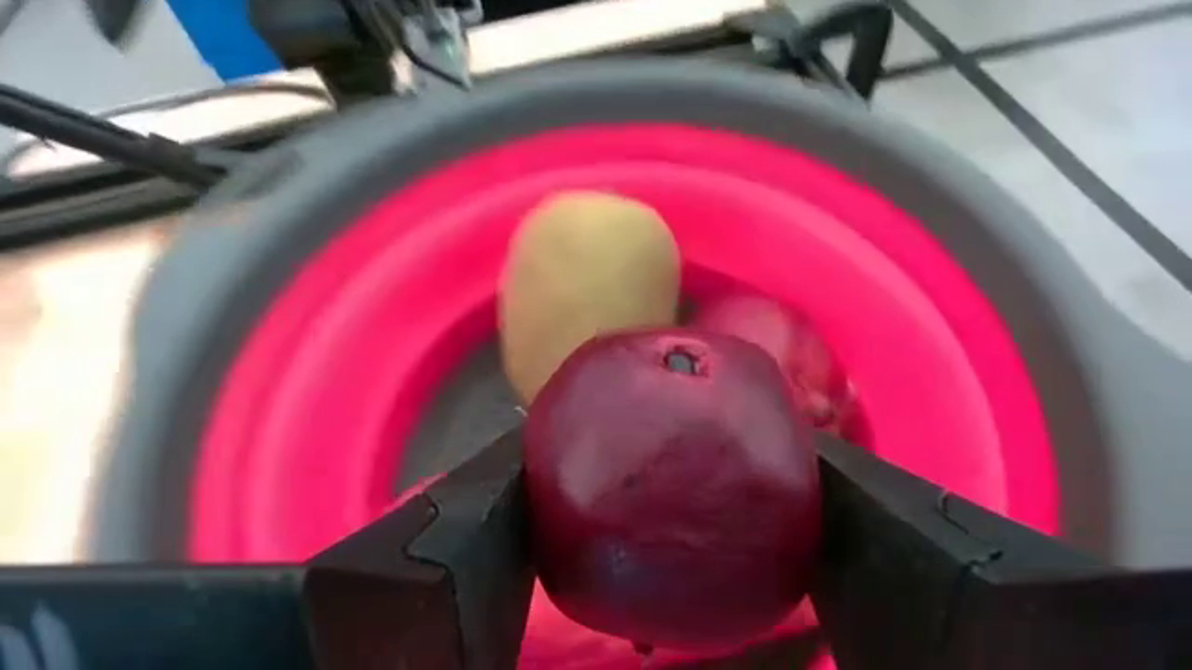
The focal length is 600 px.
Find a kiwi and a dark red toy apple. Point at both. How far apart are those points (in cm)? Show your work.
Kiwi: at (589, 281), depth ≈ 16.0 cm
Dark red toy apple: at (673, 477), depth ≈ 7.1 cm
Offset in the image plane ≈ 3.3 cm
Depth offset = 16.0 − 7.1 = 8.9 cm
Straight-line distance = √(offset in the image plane² + depth offset²) = √(3.3² + 8.9²) = 9.5 cm
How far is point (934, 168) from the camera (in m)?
0.146
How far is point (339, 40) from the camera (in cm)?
42.2
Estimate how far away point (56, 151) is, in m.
0.539
